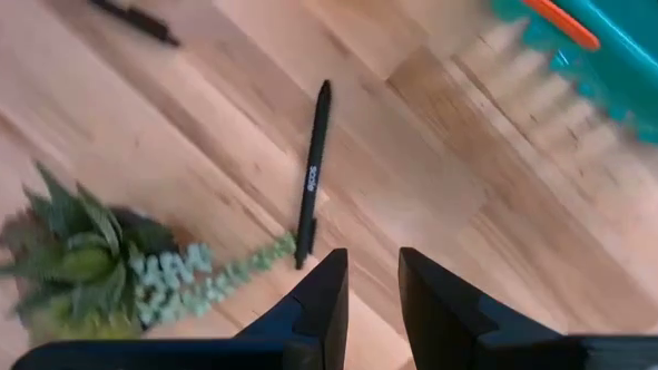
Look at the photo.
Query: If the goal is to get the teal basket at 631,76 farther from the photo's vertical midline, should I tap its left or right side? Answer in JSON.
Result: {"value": "left"}
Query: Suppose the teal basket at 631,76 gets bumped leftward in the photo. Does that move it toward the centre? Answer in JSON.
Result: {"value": "yes"}
